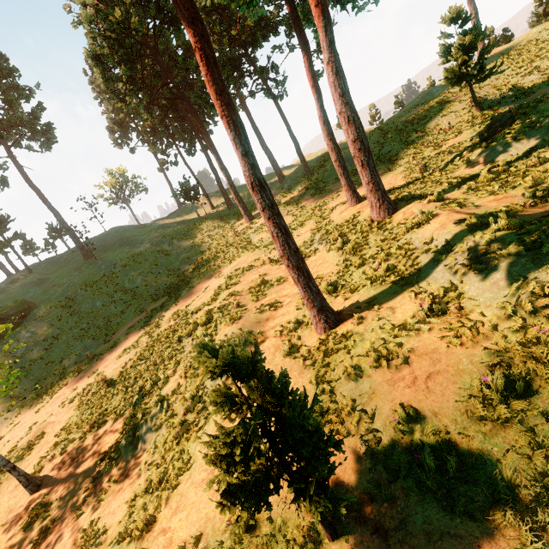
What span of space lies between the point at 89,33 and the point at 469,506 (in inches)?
1321

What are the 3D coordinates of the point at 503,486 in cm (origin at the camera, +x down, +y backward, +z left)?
(277, -358, -299)

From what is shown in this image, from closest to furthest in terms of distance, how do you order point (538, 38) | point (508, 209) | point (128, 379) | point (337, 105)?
point (508, 209) → point (337, 105) → point (128, 379) → point (538, 38)

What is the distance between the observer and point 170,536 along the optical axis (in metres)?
5.51

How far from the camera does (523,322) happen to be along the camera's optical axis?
4914 millimetres

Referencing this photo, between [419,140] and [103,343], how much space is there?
30.8 metres

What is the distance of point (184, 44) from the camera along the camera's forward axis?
31.0 meters

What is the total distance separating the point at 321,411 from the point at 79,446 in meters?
12.1

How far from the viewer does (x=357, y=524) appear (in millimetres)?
4156

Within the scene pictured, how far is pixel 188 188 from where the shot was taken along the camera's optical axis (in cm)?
4059

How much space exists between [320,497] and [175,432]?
21.7ft

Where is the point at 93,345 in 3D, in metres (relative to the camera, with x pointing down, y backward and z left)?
(6.26, -24.28, 15.97)

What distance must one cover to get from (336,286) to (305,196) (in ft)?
58.0

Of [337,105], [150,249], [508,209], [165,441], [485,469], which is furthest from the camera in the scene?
[150,249]

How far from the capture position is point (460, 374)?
498 centimetres

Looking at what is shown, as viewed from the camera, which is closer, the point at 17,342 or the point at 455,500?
the point at 455,500

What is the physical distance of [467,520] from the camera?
348 cm

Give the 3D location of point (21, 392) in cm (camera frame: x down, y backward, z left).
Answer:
(978, -2275, 2101)

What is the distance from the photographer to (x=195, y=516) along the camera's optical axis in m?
5.55

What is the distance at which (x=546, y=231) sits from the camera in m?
5.59

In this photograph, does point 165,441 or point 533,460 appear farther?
point 165,441

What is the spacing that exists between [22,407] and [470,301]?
3025 cm

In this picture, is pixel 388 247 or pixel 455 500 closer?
pixel 455 500
